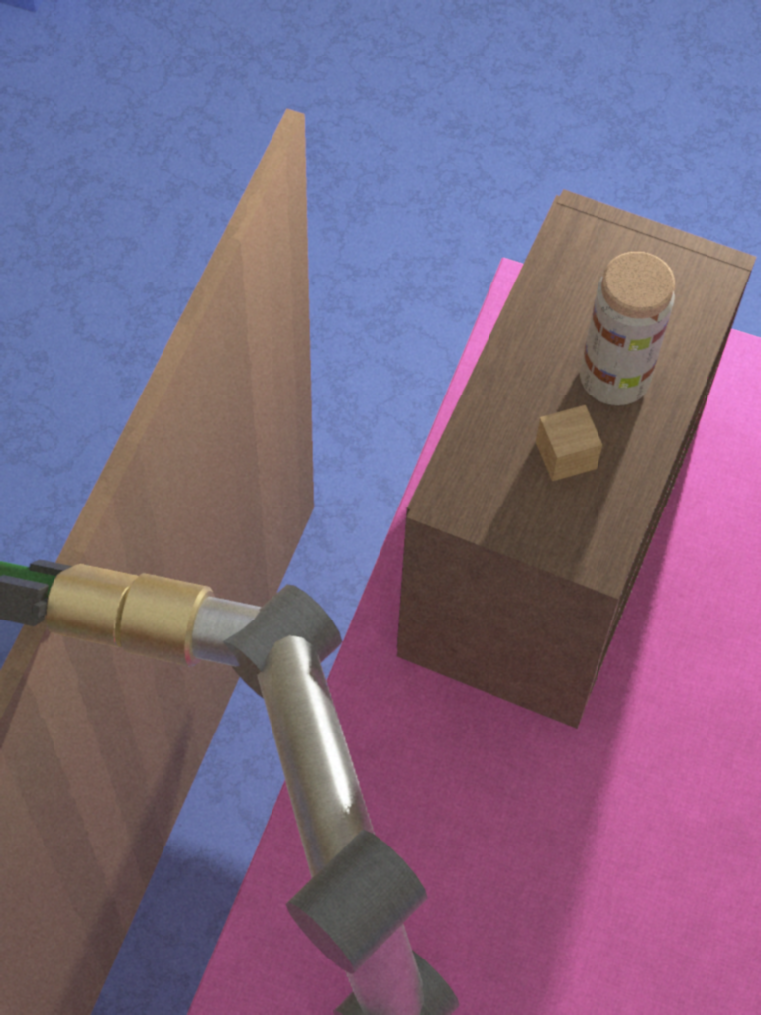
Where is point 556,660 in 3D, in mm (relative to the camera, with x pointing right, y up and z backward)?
(154, -134, -1594)

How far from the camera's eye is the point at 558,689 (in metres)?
1.643

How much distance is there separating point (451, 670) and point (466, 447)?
0.919ft

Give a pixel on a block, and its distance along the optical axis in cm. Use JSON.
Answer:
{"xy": [569, 442], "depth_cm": 147.2}

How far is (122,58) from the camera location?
3040 mm

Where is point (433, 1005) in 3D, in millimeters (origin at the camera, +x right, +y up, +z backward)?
(42, -392, -1433)

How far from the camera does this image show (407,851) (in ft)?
5.388

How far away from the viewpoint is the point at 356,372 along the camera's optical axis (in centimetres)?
276.0

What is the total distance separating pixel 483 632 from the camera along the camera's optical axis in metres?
1.608

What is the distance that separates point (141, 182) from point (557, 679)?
155.6 centimetres

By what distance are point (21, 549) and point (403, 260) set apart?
0.753m

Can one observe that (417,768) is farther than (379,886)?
Yes

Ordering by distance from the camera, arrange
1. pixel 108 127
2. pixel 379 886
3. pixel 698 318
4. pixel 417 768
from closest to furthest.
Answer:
1. pixel 379 886
2. pixel 698 318
3. pixel 417 768
4. pixel 108 127

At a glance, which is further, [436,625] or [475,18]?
[475,18]

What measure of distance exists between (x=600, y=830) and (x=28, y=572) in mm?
564

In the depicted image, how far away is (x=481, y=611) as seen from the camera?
61.88 inches

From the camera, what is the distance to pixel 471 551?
1.485m

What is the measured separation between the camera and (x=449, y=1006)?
1444mm
